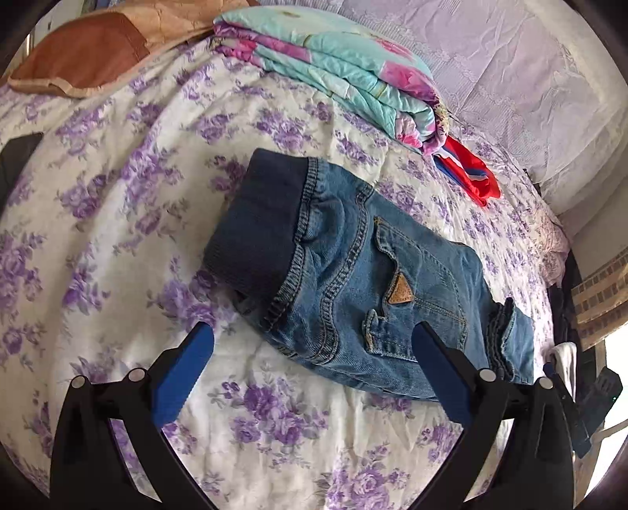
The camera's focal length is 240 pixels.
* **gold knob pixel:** No gold knob in view.
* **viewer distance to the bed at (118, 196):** 12.0cm.
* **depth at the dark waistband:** 12.6cm.
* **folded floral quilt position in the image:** (334, 67)
